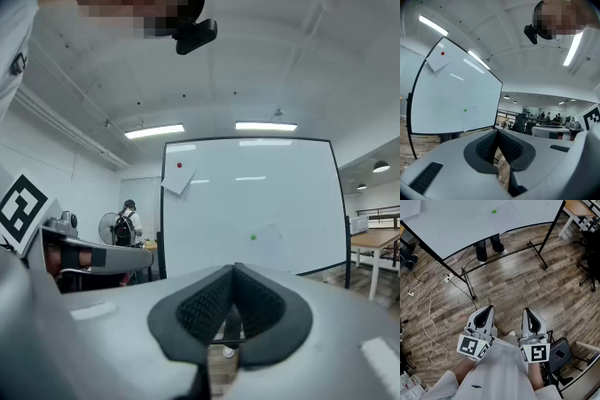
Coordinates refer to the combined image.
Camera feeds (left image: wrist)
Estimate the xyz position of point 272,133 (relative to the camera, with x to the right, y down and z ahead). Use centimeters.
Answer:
(192.1, -185.3, 305.9)

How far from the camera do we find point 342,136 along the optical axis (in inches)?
86.06

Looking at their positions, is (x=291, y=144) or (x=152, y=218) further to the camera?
(x=152, y=218)

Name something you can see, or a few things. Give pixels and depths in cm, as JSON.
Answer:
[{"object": "red magnet", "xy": [179, 165], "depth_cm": 79.2}, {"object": "backpack", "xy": [127, 228], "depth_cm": 121.1}]

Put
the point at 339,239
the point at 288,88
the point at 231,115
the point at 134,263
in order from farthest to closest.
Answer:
the point at 231,115 > the point at 288,88 > the point at 339,239 > the point at 134,263

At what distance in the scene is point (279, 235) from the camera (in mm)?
623

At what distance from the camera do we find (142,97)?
2398 millimetres

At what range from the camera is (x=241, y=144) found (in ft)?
2.423

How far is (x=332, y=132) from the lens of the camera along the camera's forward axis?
7.770 ft

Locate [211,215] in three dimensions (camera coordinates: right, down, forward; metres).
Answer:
(0.060, 0.081, 0.715)

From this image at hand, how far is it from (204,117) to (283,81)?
1890 millimetres

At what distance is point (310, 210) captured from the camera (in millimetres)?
601

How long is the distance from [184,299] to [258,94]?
3209 millimetres

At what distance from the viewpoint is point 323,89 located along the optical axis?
4.864ft

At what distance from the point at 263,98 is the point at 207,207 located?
9.468ft

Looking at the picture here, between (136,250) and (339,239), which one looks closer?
(136,250)

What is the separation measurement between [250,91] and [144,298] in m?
3.148

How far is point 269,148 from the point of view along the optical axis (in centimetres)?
70.1
